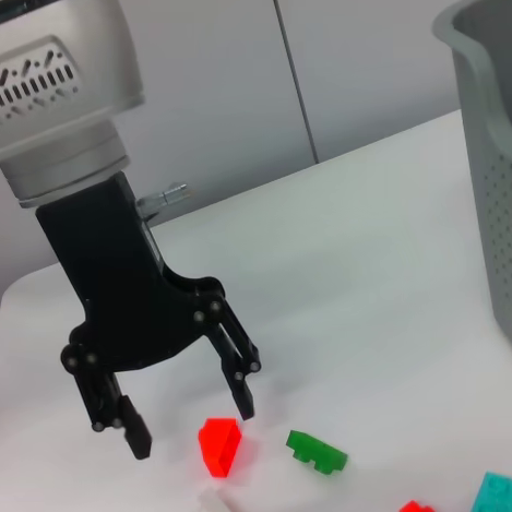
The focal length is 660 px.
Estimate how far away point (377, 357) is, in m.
0.432
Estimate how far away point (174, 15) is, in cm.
59.3
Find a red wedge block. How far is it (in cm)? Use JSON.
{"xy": [218, 444], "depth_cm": 38.9}
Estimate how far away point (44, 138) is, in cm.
26.0
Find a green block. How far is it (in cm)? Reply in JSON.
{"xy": [318, 450], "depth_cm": 37.4}
